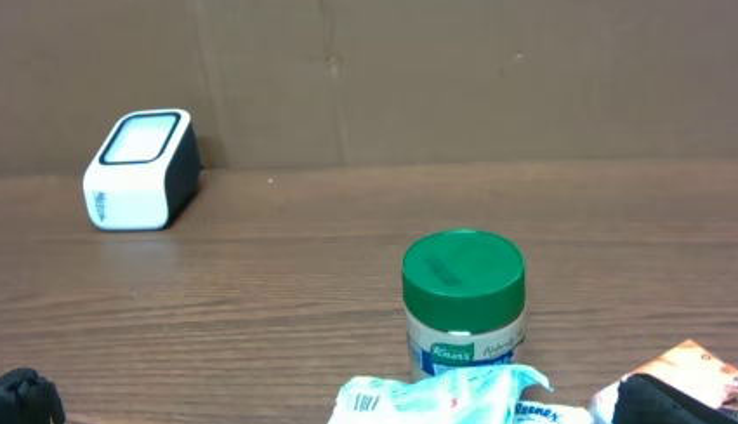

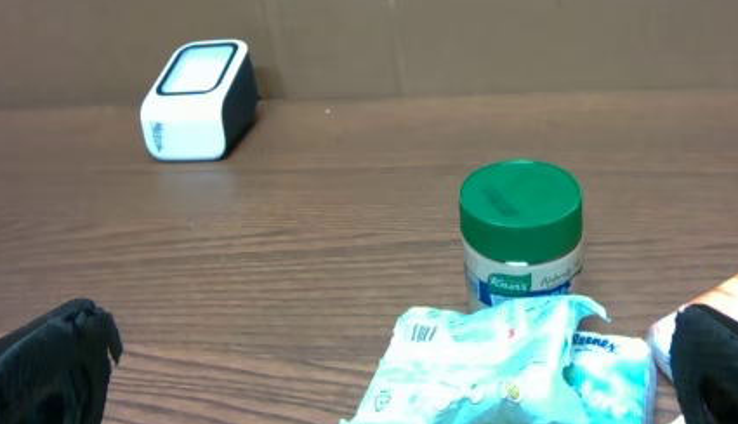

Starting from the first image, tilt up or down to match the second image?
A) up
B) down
B)
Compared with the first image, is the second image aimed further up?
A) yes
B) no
B)
